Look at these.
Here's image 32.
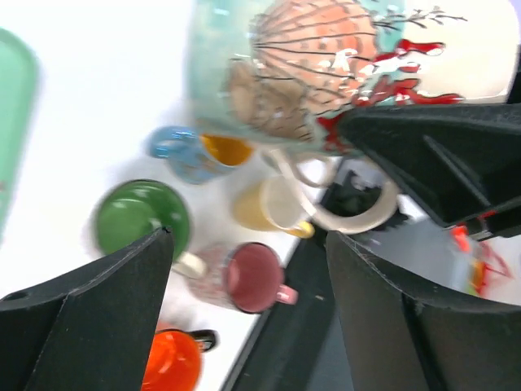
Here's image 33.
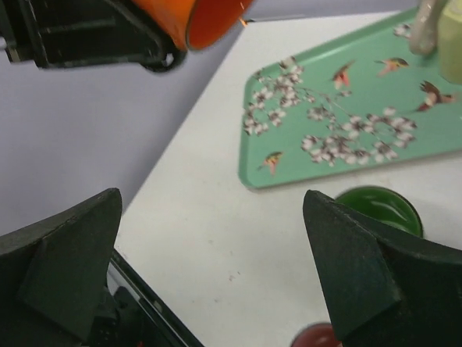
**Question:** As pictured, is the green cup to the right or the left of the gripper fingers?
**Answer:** Right

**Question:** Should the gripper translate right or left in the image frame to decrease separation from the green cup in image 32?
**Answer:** Left

